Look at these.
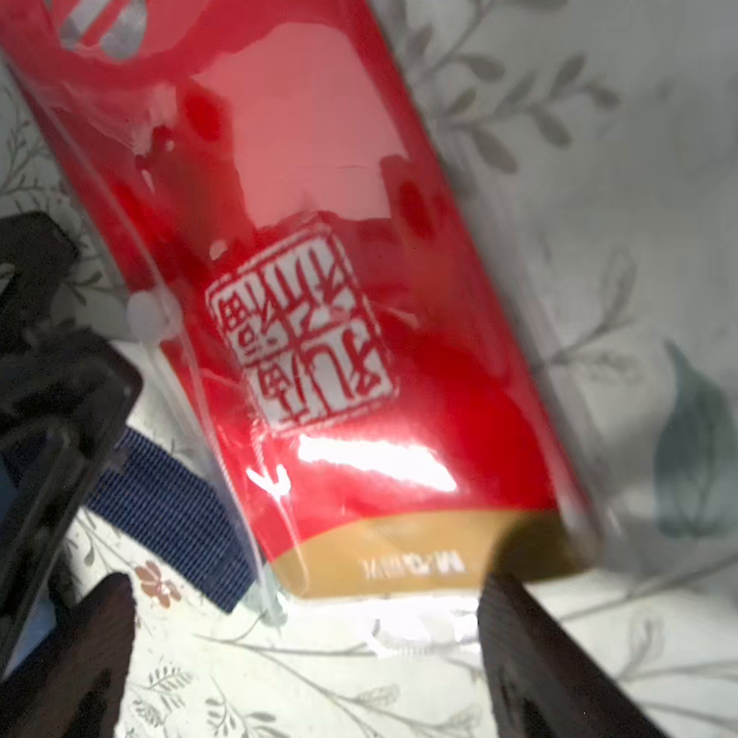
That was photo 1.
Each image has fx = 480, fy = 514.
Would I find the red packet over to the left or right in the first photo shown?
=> left
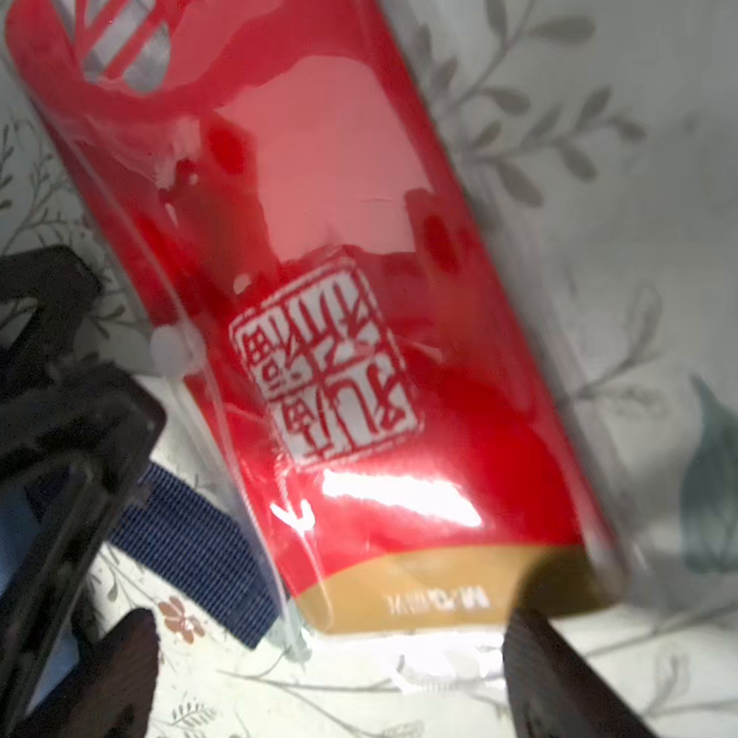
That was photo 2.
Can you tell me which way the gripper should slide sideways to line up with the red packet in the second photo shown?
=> left
